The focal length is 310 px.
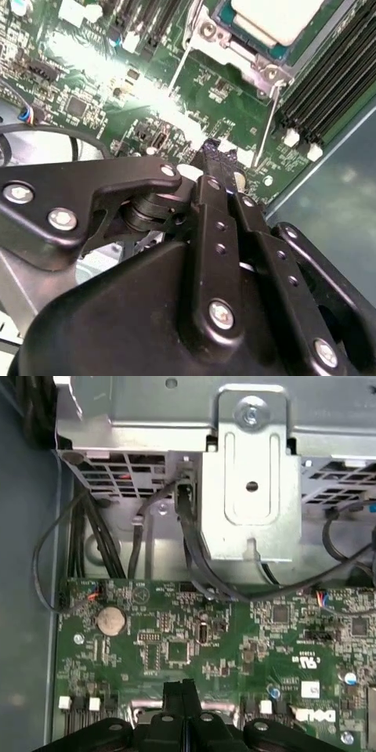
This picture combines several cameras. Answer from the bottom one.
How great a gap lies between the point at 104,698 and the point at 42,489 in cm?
14.8

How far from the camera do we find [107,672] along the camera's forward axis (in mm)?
219

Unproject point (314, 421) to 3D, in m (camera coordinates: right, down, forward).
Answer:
(0.062, -0.070, 0.158)

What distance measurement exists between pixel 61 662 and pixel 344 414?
0.229 meters

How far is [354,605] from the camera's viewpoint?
23.6 cm

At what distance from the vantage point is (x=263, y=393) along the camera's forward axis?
156mm

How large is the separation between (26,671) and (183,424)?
16.3 centimetres

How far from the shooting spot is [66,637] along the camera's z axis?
219mm

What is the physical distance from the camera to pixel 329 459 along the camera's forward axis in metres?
0.163

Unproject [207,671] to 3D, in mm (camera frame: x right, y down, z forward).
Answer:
(14, 78, 225)

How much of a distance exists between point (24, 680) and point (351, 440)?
0.220 metres

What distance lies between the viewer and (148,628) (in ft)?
0.735

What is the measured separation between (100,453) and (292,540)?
0.104m

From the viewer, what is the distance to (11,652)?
0.517 feet

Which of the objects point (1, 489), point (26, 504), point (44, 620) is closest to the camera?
point (1, 489)

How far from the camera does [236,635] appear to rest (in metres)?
0.228

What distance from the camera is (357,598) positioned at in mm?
237

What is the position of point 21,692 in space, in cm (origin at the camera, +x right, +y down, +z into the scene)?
(-9.6, 7.5, 17.1)

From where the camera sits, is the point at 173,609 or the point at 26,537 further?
the point at 173,609

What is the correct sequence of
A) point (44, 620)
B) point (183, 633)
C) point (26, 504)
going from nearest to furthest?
point (26, 504) → point (44, 620) → point (183, 633)

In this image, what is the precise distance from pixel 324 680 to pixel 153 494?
18.3cm

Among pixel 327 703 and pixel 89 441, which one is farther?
pixel 327 703

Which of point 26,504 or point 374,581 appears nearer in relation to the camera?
point 26,504
